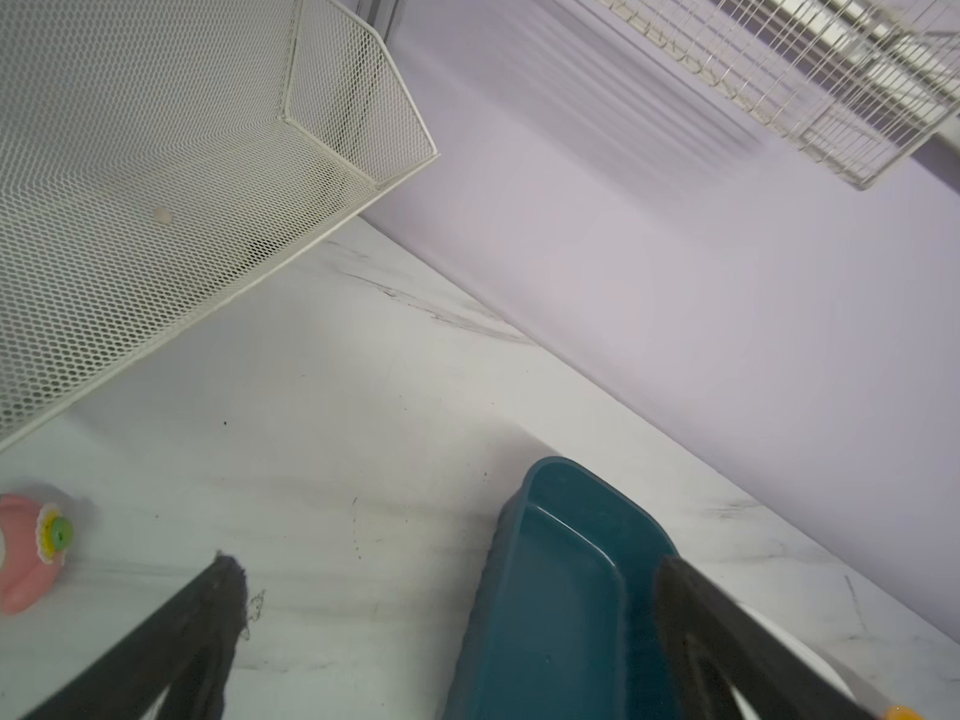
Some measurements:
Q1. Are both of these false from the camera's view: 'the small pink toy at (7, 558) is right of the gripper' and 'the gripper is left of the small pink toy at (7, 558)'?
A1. yes

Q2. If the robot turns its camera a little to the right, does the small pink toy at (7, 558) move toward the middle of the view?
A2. no

